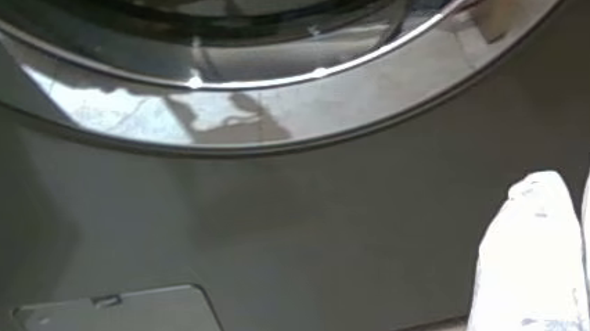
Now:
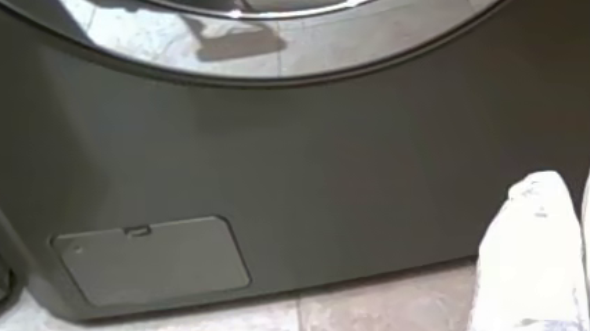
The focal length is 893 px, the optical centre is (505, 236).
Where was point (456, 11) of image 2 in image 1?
[451, 61]
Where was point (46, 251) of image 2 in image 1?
[9, 321]
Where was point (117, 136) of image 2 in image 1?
[82, 205]
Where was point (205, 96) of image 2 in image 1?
[179, 166]
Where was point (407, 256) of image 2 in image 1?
[397, 318]
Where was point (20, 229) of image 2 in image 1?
out of view
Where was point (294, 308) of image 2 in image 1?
out of view
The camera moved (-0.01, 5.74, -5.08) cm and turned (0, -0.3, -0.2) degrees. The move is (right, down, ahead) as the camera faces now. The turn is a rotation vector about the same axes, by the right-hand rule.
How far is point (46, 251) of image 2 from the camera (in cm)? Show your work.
Match in image 1: (9, 321)
Lens distortion: small
Corrected for the turn = (9, 321) rotated by (0, 0.3, 0.2) degrees = (15, 319)
Parallax in y = 319 − 251 = 68 px
Pixels from centre = 319 − 236 = 83 px
Depth = (focal length × move down − pixels from centre × move ahead) / parallax = (893 × 5.74 − 83 × (-5.08)) / 68 = (5125.82 − (-421.64)) / 68 = 5547.46 / 68 = 81.6 cm
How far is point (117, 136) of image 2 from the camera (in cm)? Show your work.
Match in image 1: (82, 205)
Lens distortion: small
Corrected for the turn = (82, 205) rotated by (0, 0.3, 0.2) degrees = (88, 204)
Parallax in y = 204 − 136 = 68 px
Pixels from centre = 204 − 236 = -32 px
Depth = (focal length × move down − pixels from centre × move ahead) / parallax = (893 × 5.74 − (-32) × (-5.08)) / 68 = (5125.82 − 162.56) / 68 = 4963.26 / 68 = 73.0 cm
